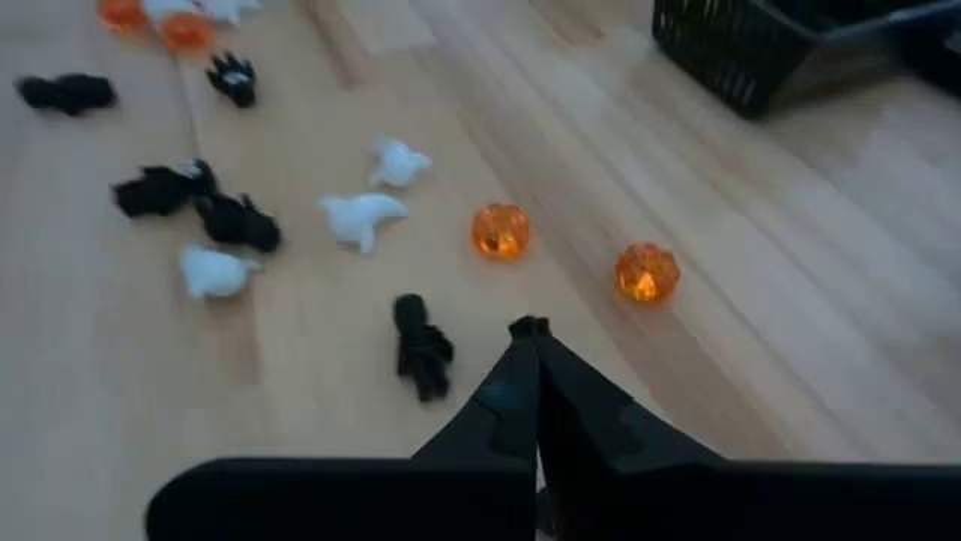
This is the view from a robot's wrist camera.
To place the black bin at (772, 51) at the small white ghost-shaped trinket at (355, 212), the robot would have to move it horizontally to the left in the image.
The small white ghost-shaped trinket at (355, 212), compared to the orange pumpkin at (502, 224), appears on the left side in the image.
The vertical direction in the picture that takes the small white ghost-shaped trinket at (355, 212) to the black bin at (772, 51) is up.
